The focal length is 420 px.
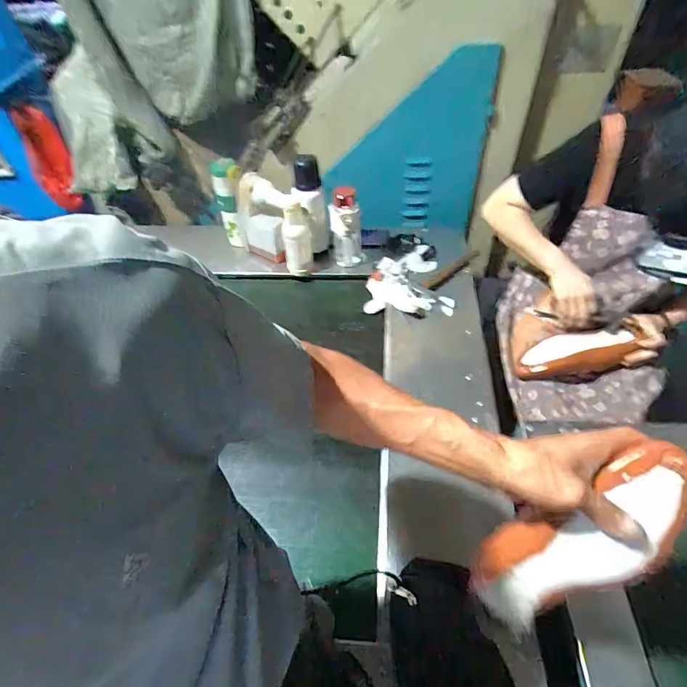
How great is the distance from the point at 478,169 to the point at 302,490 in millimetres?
1175

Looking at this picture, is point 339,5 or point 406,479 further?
point 339,5

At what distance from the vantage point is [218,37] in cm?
114.3

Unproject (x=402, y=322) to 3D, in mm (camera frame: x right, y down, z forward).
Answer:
(139, -50, 979)

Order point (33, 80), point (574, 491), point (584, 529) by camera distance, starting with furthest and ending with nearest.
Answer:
point (33, 80), point (584, 529), point (574, 491)

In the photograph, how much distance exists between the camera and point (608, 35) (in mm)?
1045

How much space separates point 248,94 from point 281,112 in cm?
15.4

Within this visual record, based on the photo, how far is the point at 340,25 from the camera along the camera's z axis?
125.8 cm

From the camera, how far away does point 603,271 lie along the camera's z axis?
964mm

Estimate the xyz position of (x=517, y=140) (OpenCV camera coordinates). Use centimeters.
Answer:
(55.5, -64.7, 133.4)

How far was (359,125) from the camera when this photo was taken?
1.224 m

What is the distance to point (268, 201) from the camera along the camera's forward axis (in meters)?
1.012

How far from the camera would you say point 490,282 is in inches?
56.58

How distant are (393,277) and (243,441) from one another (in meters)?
0.548

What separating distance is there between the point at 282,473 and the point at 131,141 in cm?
116.8

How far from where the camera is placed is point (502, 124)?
1279 millimetres

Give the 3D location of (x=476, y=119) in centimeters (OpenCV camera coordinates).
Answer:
(38.9, -65.8, 122.8)

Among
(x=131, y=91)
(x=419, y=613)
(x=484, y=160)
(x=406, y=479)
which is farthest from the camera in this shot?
(x=484, y=160)

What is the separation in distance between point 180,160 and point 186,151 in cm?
3.3

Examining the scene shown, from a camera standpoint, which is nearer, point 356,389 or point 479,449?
point 479,449

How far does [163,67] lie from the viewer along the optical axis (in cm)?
115.2

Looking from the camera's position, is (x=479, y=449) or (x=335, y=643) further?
(x=335, y=643)

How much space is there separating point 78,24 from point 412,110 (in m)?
0.892
